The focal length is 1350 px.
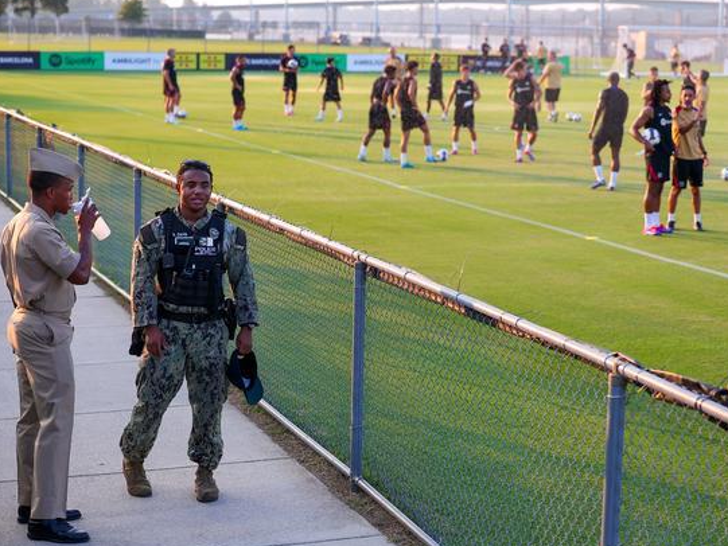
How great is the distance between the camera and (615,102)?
2238cm

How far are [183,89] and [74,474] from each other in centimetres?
4480

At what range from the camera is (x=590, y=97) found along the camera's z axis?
52.4m

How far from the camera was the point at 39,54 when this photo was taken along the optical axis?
64.3 m

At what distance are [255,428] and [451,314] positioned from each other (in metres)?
2.81

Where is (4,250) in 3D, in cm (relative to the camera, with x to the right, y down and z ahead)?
(-181, -11, 686)

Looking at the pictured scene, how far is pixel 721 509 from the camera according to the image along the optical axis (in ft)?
23.6

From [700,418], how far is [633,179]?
16.8 m

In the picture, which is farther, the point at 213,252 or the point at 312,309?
the point at 312,309

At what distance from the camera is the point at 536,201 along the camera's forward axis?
21.3 meters

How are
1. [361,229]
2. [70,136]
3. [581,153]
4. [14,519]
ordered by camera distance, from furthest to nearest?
[581,153]
[361,229]
[70,136]
[14,519]

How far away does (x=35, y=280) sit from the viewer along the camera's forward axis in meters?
6.62

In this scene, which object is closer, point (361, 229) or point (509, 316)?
point (509, 316)

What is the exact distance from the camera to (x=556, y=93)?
128 feet

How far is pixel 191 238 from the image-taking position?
7.13 m

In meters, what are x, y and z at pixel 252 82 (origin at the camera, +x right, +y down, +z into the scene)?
(-4.76, -8.11, 57.87)

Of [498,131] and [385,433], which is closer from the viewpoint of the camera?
[385,433]

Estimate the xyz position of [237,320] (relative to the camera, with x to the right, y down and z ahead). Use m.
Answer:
(-0.68, 0.26, 7.36)

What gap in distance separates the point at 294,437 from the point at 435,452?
1.26 metres

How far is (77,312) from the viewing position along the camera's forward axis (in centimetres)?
1258

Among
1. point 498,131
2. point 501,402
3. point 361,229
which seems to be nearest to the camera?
point 501,402

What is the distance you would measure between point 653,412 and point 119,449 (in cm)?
335

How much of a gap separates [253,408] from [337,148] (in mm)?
20228
